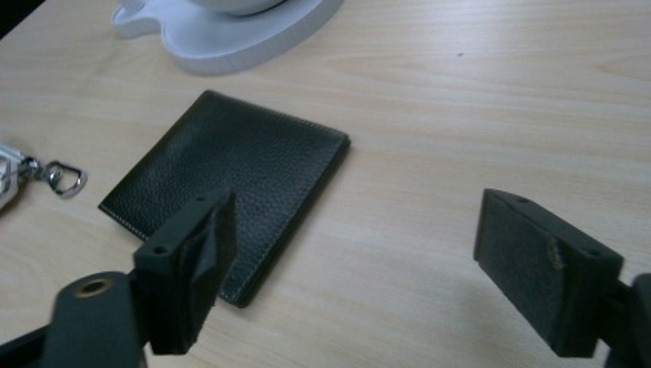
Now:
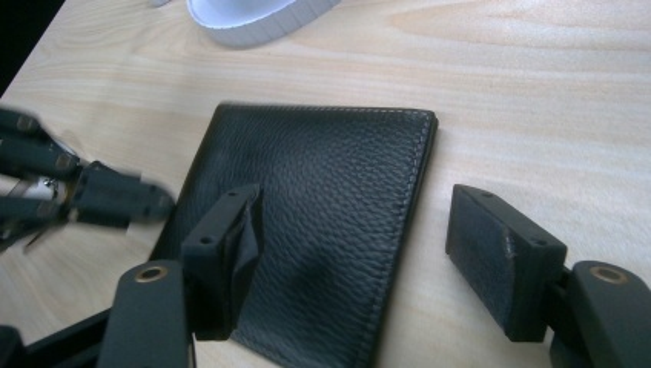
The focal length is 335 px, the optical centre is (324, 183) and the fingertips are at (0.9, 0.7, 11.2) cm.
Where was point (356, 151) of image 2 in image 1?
[290, 148]
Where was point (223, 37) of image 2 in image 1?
[193, 66]
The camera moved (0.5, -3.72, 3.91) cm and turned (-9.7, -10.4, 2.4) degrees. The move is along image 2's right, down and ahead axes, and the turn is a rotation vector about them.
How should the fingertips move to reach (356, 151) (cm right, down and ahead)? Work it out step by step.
Match in image 1: (290, 148)
Lens distortion: small
With the camera's turn undone = (290, 148) rotated by (9.7, 10.4, -2.4) degrees = (348, 89)
Parallax in y = 89 - 151 = -62 px
Pixels from centre = 89 - 183 = -94 px
Depth = (focal length * move down - pixels from centre * move ahead) / parallax = (335 * (-3.72) - (-94) * 3.91) / (-62) = (-1246.2 - (-367.54)) / (-62) = -878.66 / (-62) = 14.2 cm
Right of the camera = (x - centre x) * depth / focal length = (356 - 324) * 14.2 / 335 = 1.4 cm
Down from the camera = (y - centre y) * depth / focal length = (151 - 183) * 14.2 / 335 = -1.4 cm
From the fingertips = (right, down, depth) - fingertips = (1.4, -1.4, 14.2) - (0.9, 0.7, 11.2) = (0.5, -2.1, 3.0) cm
Between the fingers? no
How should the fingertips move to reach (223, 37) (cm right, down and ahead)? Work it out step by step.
Match in image 1: (193, 66)
Lens distortion: small
With the camera's turn undone = (193, 66) rotated by (9.7, 10.4, -2.4) degrees = (246, 11)
Parallax in y = 11 - 37 = -26 px
Pixels from centre = 11 - 183 = -172 px
Depth = (focal length * move down - pixels from centre * move ahead) / parallax = (335 * (-3.72) - (-172) * 3.91) / (-26) = (-1246.2 - (-672.52)) / (-26) = -573.68 / (-26) = 22.1 cm
Right of the camera ≈ -6.8 cm
Down from the camera ≈ -9.8 cm
From the fingertips = (right, down, depth) - fingertips = (-6.8, -9.8, 22.1) - (0.9, 0.7, 11.2) = (-7.7, -10.5, 10.9) cm
Between the fingers? no
